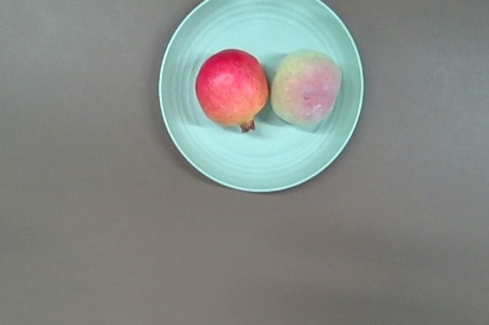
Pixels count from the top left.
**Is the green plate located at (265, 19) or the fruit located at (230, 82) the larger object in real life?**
the green plate

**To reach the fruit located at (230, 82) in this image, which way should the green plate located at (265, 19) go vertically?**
down

